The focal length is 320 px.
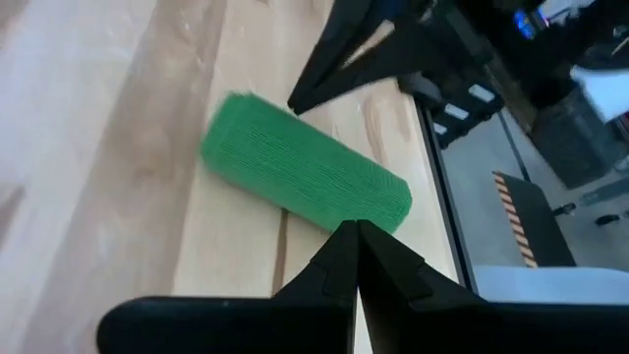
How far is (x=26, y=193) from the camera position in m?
0.131

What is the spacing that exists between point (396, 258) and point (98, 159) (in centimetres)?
14.8

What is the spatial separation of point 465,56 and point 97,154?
0.553 ft

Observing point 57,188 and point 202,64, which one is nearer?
point 57,188

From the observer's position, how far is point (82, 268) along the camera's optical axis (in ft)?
0.420

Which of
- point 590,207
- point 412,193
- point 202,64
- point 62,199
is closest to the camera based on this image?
point 62,199

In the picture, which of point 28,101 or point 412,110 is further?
point 412,110

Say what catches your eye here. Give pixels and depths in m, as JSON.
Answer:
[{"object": "bandage", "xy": [306, 177], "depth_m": 0.160}]

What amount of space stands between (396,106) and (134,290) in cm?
25.3

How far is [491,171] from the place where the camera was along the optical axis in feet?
6.015

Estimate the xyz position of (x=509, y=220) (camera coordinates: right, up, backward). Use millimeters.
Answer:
(1016, -213, -1670)

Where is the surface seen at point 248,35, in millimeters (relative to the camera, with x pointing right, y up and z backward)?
(-54, 113, -247)

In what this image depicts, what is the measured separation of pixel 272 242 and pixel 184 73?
12.1cm

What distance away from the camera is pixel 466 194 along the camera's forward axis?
159.4cm

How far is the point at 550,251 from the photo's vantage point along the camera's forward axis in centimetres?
171.9

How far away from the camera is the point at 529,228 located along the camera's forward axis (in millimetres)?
1729

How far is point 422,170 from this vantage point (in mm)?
271

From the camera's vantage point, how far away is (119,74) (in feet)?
0.584
